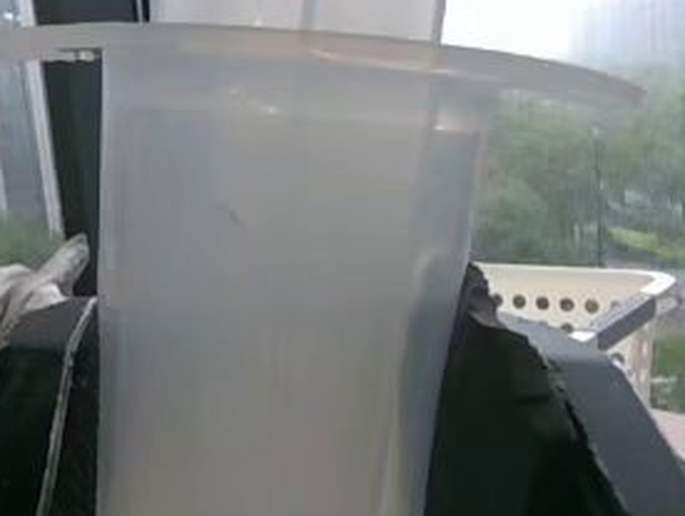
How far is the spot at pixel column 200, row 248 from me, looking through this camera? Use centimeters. The spot at pixel column 200, row 248 lies at roughly 8.6 centimeters from the camera.
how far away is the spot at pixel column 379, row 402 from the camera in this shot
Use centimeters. The z-distance from the camera to the spot at pixel column 379, row 402 is 9.1 centimeters.
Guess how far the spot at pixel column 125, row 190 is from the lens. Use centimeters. In this image, the depth of the spot at pixel column 125, row 190 is roughly 8.6 centimeters.
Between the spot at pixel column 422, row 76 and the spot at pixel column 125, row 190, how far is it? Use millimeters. The distance from the spot at pixel column 125, row 190 to the spot at pixel column 422, row 76 is 27 millimeters.
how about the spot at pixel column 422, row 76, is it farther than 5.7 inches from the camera No.
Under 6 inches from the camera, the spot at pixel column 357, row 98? Yes.
